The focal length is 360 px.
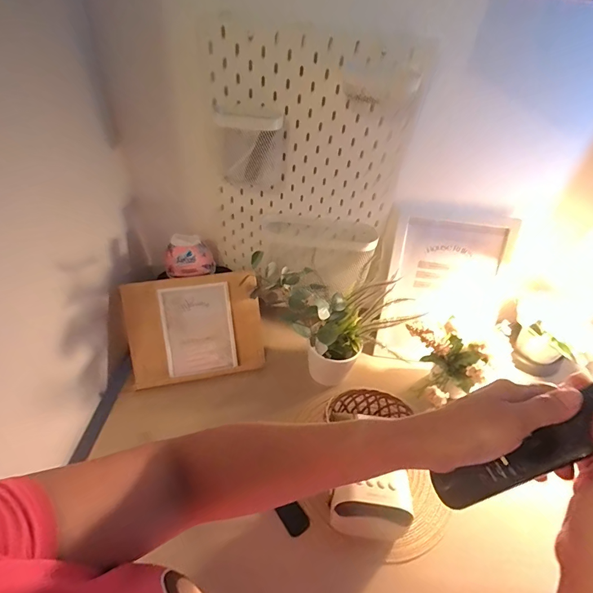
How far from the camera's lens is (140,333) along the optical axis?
67.3 centimetres

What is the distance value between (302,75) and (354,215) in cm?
26.6

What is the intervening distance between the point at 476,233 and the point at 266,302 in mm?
445

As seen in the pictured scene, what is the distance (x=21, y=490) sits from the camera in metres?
0.224

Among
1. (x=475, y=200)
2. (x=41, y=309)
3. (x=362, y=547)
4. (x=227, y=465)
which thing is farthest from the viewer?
(x=475, y=200)

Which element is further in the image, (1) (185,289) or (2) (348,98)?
(1) (185,289)

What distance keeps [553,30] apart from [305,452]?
668mm

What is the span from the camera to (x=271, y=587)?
0.492 meters

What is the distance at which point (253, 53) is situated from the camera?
20.78 inches

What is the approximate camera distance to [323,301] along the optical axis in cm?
62.3

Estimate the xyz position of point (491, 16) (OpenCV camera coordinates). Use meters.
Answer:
(0.269, -0.386, 0.499)

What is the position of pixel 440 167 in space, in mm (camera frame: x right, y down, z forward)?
(260, -233, 655)

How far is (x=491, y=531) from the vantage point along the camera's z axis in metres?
0.533

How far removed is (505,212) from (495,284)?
5.67 inches

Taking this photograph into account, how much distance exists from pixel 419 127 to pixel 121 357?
0.662 meters

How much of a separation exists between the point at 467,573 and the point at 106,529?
20.06 inches

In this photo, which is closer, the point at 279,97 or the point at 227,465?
the point at 227,465

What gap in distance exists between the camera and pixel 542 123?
60.8 centimetres

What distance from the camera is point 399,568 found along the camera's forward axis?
51.7cm

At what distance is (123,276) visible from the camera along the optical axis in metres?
0.754

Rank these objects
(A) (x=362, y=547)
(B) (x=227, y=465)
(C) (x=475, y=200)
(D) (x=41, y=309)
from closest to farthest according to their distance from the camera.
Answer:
1. (B) (x=227, y=465)
2. (D) (x=41, y=309)
3. (A) (x=362, y=547)
4. (C) (x=475, y=200)

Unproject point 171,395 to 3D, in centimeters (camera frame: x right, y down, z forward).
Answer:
(-24.1, 19.2, 70.0)

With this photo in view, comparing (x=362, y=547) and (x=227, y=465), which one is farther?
(x=362, y=547)
